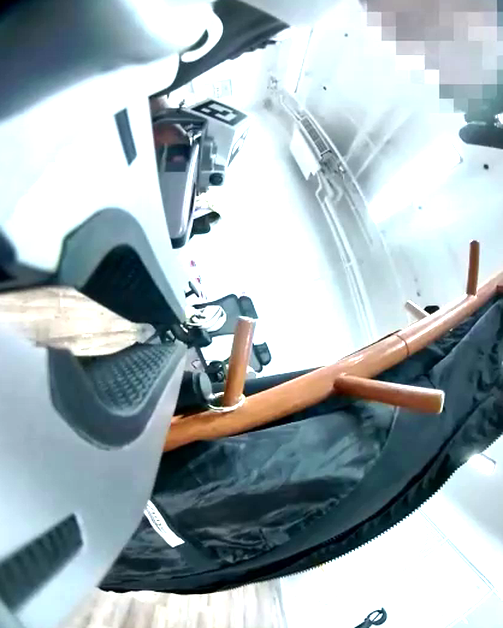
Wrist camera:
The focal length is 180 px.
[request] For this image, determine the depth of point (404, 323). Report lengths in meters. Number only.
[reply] 2.52
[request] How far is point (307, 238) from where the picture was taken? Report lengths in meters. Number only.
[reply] 2.98
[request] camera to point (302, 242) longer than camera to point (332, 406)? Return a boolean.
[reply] True
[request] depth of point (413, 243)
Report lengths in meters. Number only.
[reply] 2.11
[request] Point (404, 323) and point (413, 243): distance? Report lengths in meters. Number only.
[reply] 1.33
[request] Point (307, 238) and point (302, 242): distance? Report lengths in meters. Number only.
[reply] 0.11
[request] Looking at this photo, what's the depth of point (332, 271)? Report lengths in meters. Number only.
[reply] 2.97
